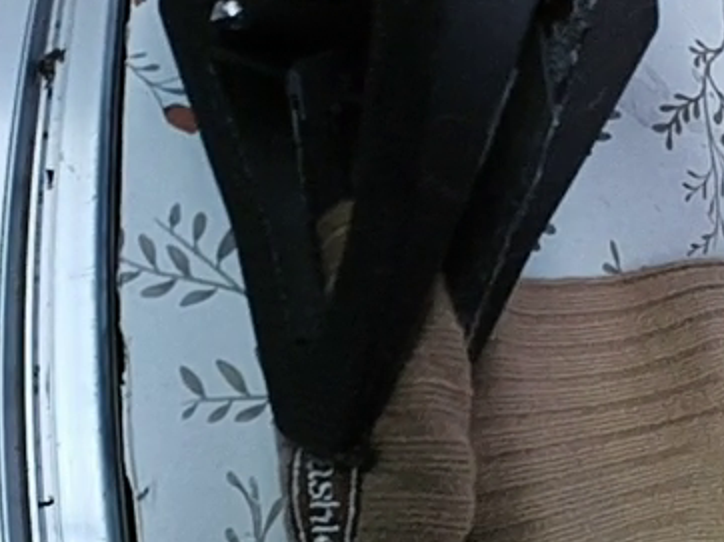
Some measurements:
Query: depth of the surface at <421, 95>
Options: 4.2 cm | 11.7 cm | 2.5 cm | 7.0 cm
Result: 7.0 cm
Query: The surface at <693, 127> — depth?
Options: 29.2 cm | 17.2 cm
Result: 17.2 cm
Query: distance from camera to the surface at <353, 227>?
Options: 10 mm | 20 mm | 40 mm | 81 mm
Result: 81 mm
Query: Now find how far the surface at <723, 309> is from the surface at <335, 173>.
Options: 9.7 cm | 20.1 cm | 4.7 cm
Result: 9.7 cm
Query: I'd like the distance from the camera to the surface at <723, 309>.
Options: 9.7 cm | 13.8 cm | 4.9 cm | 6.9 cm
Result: 13.8 cm
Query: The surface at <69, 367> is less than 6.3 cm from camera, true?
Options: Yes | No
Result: No
